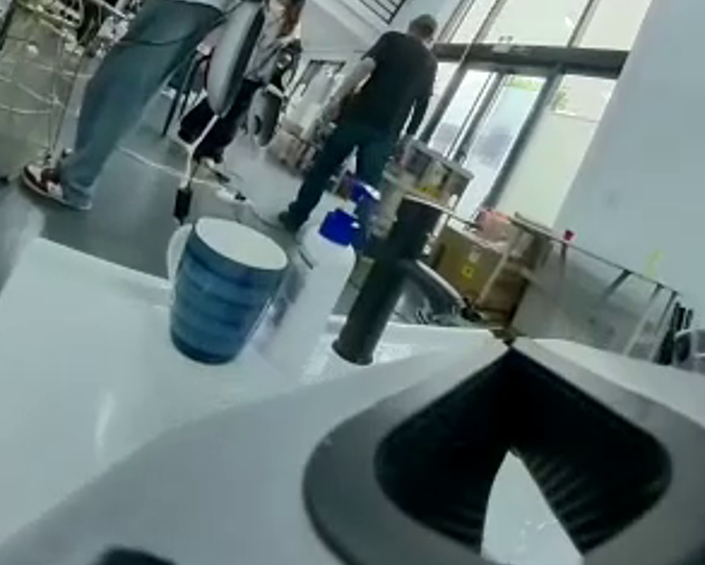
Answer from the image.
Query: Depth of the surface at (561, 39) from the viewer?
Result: The camera is 2894 millimeters from the surface at (561, 39).
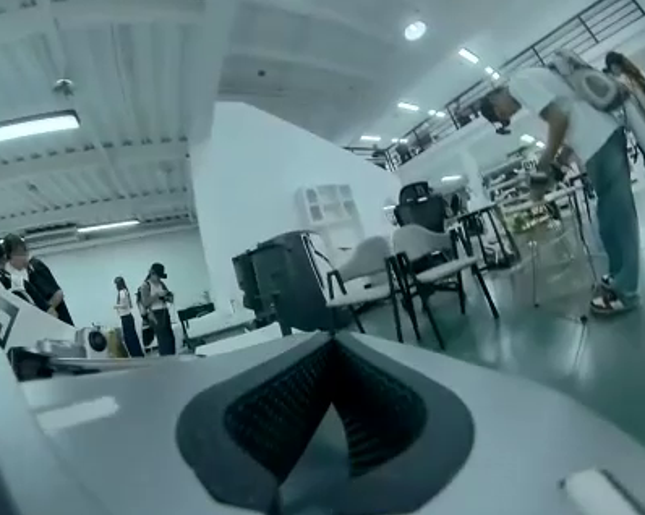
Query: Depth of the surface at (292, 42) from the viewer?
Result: The camera is 4707 millimeters from the surface at (292, 42).
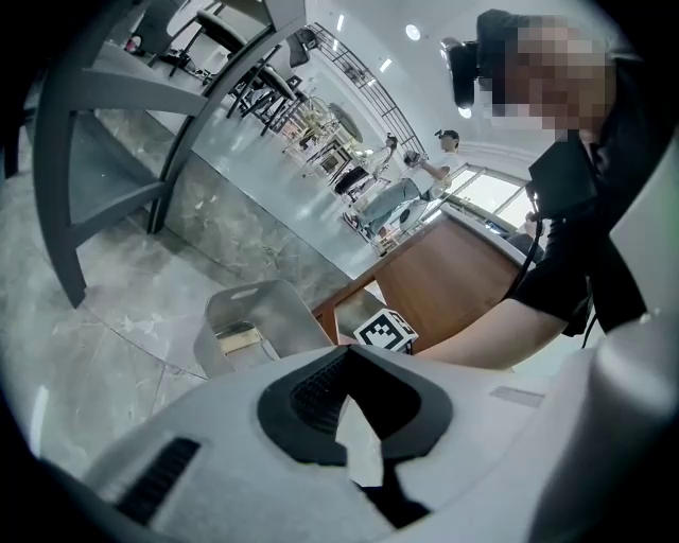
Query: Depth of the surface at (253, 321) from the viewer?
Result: The camera is 499 millimeters from the surface at (253, 321).
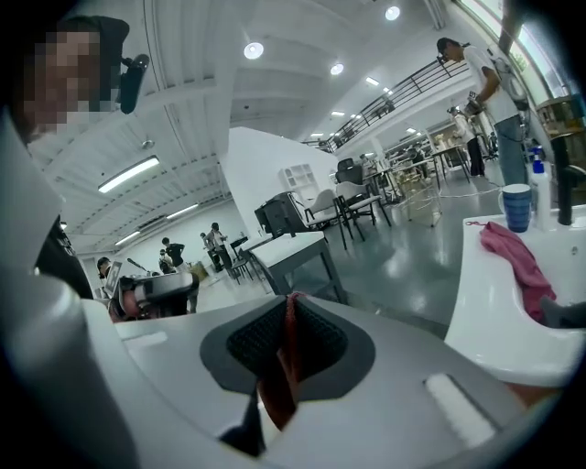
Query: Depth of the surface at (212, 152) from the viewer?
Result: The camera is 2595 millimeters from the surface at (212, 152).
